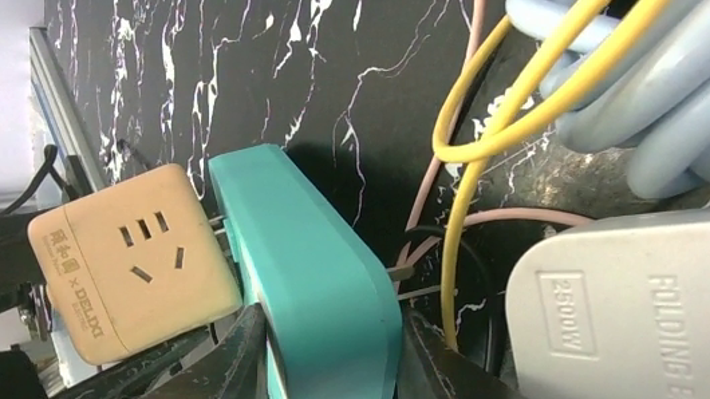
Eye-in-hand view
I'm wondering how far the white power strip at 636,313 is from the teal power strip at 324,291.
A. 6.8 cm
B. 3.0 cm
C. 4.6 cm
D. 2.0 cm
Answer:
A.
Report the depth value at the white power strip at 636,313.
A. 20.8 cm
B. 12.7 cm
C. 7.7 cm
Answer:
C.
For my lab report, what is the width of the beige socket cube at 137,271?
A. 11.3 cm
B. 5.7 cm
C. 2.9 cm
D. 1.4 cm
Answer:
B.
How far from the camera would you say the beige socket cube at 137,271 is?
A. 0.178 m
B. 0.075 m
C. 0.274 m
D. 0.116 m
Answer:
A.
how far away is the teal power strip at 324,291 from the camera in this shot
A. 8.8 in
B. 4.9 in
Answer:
B.
